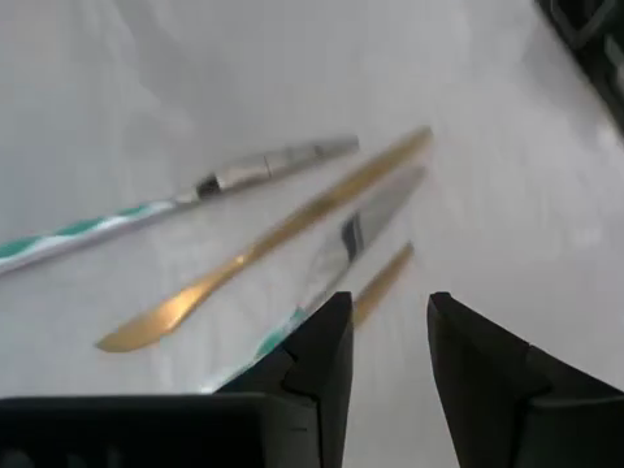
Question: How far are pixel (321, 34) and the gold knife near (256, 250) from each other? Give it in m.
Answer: About 0.162 metres

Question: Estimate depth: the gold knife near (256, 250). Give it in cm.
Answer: About 23.2 centimetres

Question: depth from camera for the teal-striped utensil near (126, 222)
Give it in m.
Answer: About 0.241 metres

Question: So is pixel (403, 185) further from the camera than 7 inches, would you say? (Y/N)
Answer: Y

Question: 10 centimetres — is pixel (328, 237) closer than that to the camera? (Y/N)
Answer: N

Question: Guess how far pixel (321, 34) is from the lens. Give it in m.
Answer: About 0.292 metres

